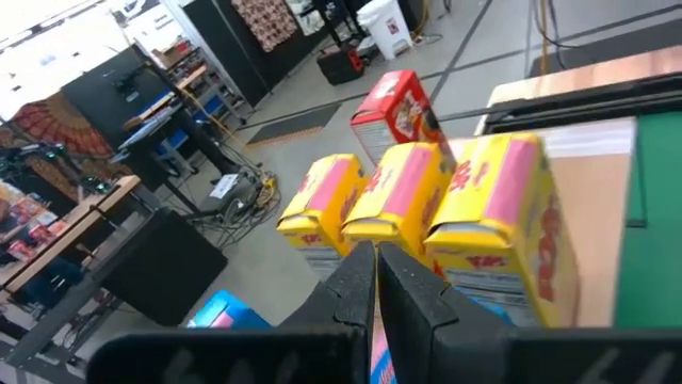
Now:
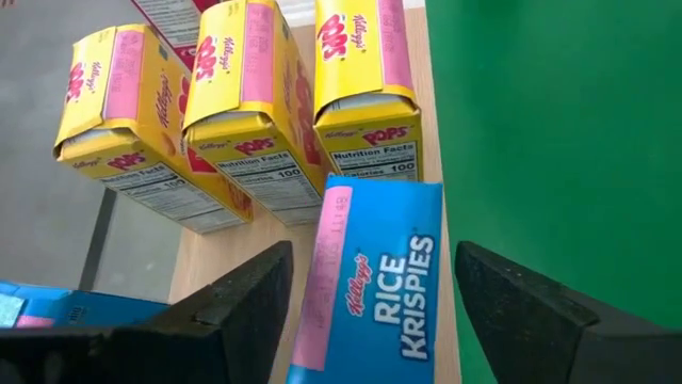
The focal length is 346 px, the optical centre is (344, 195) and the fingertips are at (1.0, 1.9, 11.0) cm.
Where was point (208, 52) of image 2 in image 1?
[376, 176]
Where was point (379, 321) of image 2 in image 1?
out of view
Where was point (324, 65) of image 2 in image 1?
[447, 195]
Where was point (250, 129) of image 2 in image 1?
[384, 233]
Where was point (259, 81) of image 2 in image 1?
[400, 200]
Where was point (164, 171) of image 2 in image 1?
[332, 252]
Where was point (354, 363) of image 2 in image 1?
out of view
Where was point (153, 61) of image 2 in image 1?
[351, 177]
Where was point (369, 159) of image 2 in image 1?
[477, 282]
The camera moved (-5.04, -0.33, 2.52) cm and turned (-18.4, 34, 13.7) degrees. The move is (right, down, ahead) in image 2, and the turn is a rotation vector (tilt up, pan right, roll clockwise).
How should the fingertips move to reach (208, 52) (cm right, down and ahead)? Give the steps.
In image 1: (376, 176)
Lens distortion: small
Without the rotation = (376, 176) rotated by (18.4, -34, -13.7) degrees = (124, 64)
Shift in x = 124 - 208 = -84 px
Pixels from centre = 124 - 344 = -220 px
Depth = (focal length * move right - pixels from centre * move ahead) / shift = (346 * (-5.04) - (-220) * 2.52) / (-84) = (-1743.84 - (-554.4)) / (-84) = -1189.44 / (-84) = 14.2 cm
Right of the camera = (x - centre x) * depth / focal length = (208 - 344) * 14.2 / 346 = -5.6 cm
Down from the camera = (y - centre y) * depth / focal length = (52 - 195) * 14.2 / 346 = -5.9 cm
Offset = (right, down, depth) - fingertips = (-5.6, -5.9, 14.2) - (1.0, 1.9, 11.0) = (-6.6, -7.8, 3.2) cm
If I closed now, would that point be between the fingertips? no
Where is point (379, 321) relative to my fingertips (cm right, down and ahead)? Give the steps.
In image 1: out of view, so can't triangulate
Depth: about 9.5 cm
Right of the camera = (x - centre x) * depth / focal length = (379 - 344) * 9.5 / 346 = 1.0 cm
Down from the camera = (y - centre y) * depth / focal length = (321 - 195) * 9.5 / 346 = 3.5 cm
Offset = (right, down, depth) - fingertips = (1.0, 3.5, 9.5) - (1.0, 1.9, 11.0) = (0.0, 1.6, -1.5) cm
If I closed now, would that point be between the fingertips? yes
